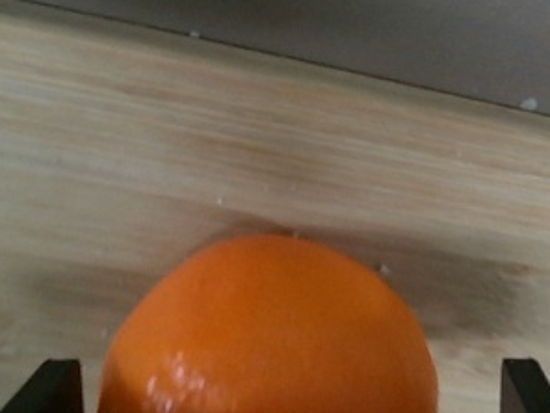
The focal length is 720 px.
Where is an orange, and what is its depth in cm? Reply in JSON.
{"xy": [268, 402], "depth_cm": 12.5}
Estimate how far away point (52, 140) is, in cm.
16.2
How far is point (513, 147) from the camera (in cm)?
16.9
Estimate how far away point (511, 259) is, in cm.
18.1
